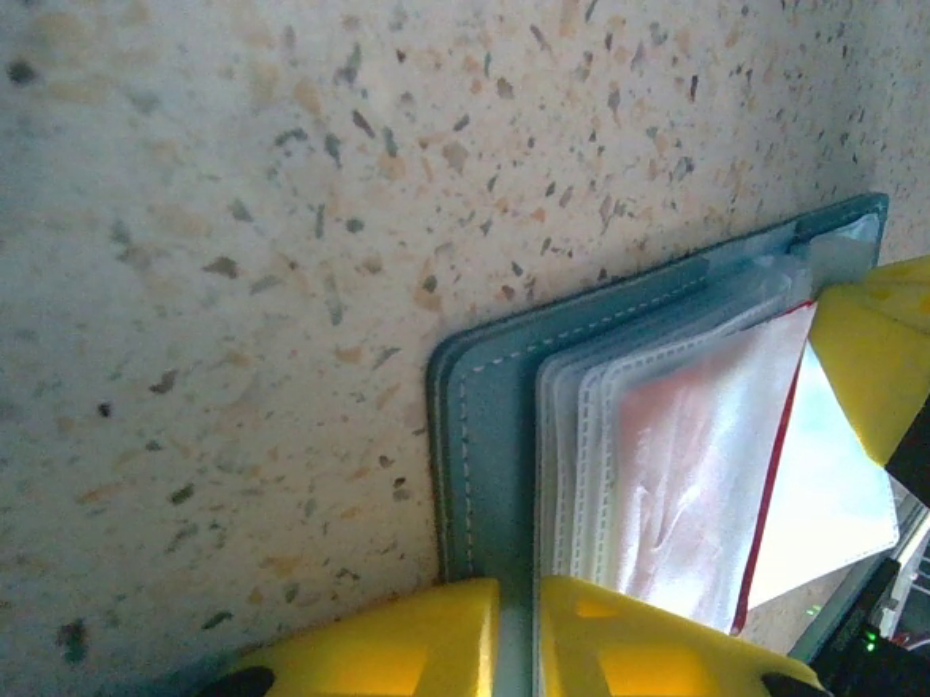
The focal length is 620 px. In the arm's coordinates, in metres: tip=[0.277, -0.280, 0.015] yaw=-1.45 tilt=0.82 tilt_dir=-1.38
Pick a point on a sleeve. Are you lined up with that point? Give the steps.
Sleeve: at (682, 461)
Spot straight below the gripper: (508, 601)
Error right in the picture ≈ 0.028 m
Error up in the picture ≈ 0.018 m
Picture right, in the arm's axes = (cos(yaw), sin(yaw)) = (cos(-1.45), sin(-1.45)) = (0.121, -0.993)
Picture up, in the arm's axes = (-sin(yaw), cos(yaw)) = (0.993, 0.121)
Move = error right × picture right + error up × picture up = 0.028 × (0.121, -0.993) + 0.018 × (0.993, 0.121) = (0.021, -0.026) m
New position = tip + move = (0.277, -0.280) + (0.021, -0.026) = (0.298, -0.306) m
Length of the move = √(0.021² + (-0.026)²) = 0.033 m
Lined up (within 0.02 m)? 0.033 ≥ 0.02, so no
